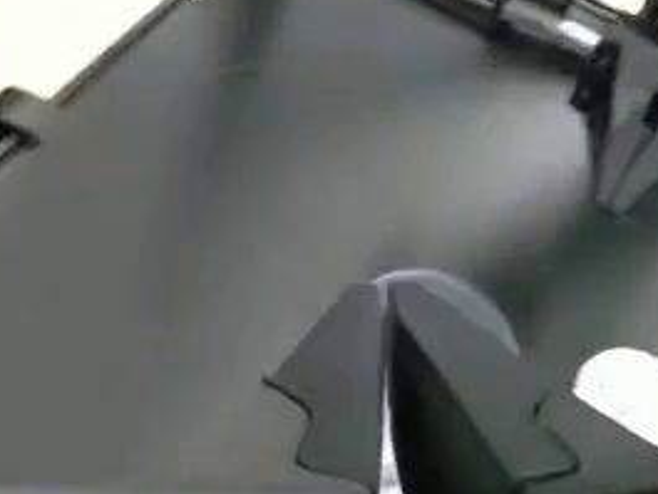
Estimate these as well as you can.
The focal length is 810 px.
| depth at pixel 36,274 | 39.5 cm |
| lens-to-pixel 170,276 distance | 41.0 cm |
| camera range to pixel 485,75 | 54.9 cm |
| pixel 520,65 depth from viewpoint | 56.3 cm |
| camera depth of pixel 50,219 | 41.4 cm |
